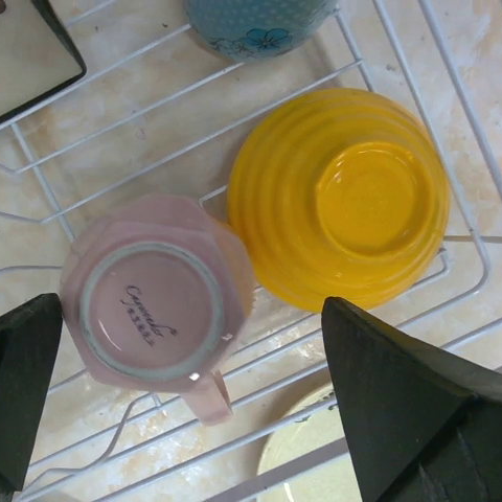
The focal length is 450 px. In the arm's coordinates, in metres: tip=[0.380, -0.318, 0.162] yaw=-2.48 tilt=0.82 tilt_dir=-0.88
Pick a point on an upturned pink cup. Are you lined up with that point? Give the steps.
Upturned pink cup: pixel (156, 315)
Where the gripper would land, going straight down: (188, 309)
Offset right in the picture: about -0.011 m
Offset up in the picture: about -0.001 m
Picture right, in the arm's axes = (cos(yaw), sin(yaw)) = (cos(-2.48), sin(-2.48)) = (-0.789, -0.614)
Picture up, in the arm's axes = (-sin(yaw), cos(yaw)) = (0.614, -0.789)
Move = offset right * picture right + offset up * picture up = -0.011 * (-0.789, -0.614) + (-0.001) * (0.614, -0.789) = (0.008, 0.008) m
Goal = tip + move = (0.380, -0.318) + (0.008, 0.008) = (0.388, -0.310) m
Distance to move = sqrt(0.008^2 + 0.008^2) = 0.011 m
Lined up (within 0.02 m)? 0.011 < 0.02, so yes
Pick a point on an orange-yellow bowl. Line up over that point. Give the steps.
Orange-yellow bowl: pixel (338, 200)
Where the gripper would land, going straight down: (188, 309)
Offset right in the picture: about 0.067 m
Offset up in the picture: about 0.040 m
Picture right, in the arm's axes = (cos(yaw), sin(yaw)) = (cos(-2.48), sin(-2.48)) = (-0.789, -0.614)
Picture up, in the arm's axes = (-sin(yaw), cos(yaw)) = (0.614, -0.789)
Move = offset right * picture right + offset up * picture up = 0.067 * (-0.789, -0.614) + 0.040 * (0.614, -0.789) = (-0.028, -0.073) m
Goal = tip + move = (0.380, -0.318) + (-0.028, -0.073) = (0.352, -0.391) m
Distance to move = sqrt((-0.028)^2 + (-0.073)^2) = 0.078 m
Lined up before moving (within 0.02 m)? 0.078 >= 0.02, so no
